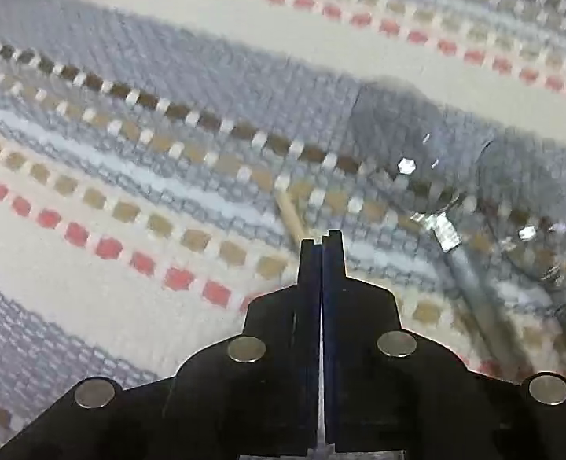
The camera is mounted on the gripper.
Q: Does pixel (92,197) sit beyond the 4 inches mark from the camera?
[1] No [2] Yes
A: 2
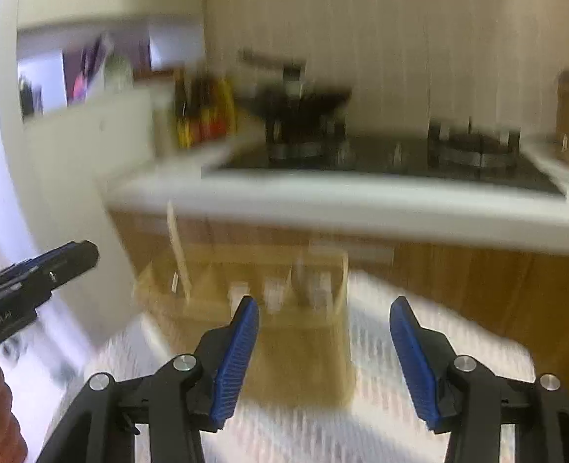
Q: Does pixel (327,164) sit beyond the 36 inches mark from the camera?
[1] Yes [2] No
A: 2
